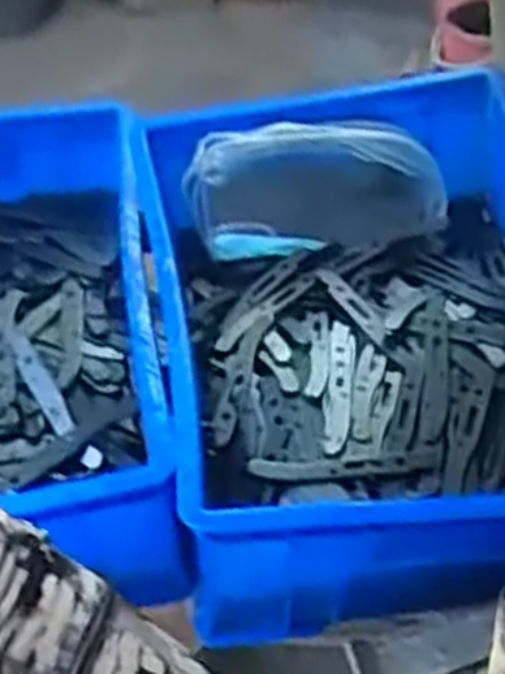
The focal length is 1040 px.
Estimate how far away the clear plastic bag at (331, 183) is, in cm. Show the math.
Endpoints: (186, 199), (439, 167)
True span ~ 19.8 cm
Span in the image = sqrt((439 - 186)**2 + (199 - 167)**2) = 255 px
Distance from the camera = focal length * true span / span in the image = 1040 * 19.8 / 255 = 80.8 cm
